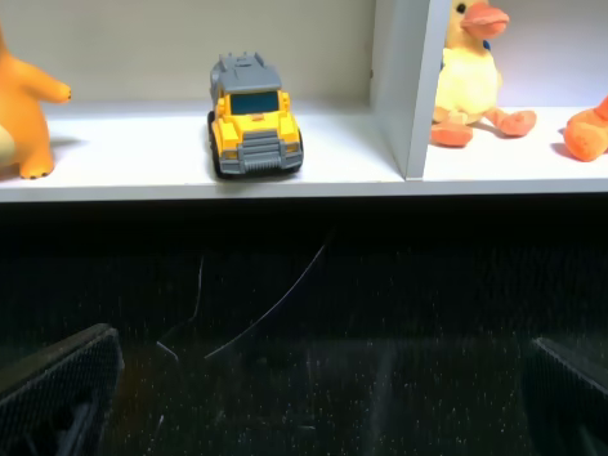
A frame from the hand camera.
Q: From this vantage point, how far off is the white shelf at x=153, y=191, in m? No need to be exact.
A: It's about 0.29 meters away.
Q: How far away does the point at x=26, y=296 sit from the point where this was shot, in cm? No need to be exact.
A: I'd estimate 33 centimeters.
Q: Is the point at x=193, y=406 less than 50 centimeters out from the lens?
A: Yes
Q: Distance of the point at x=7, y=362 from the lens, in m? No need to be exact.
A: Roughly 0.28 meters from the viewpoint.
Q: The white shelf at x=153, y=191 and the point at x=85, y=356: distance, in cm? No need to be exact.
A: The distance is about 22 centimeters.
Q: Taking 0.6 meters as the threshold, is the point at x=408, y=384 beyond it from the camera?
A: No
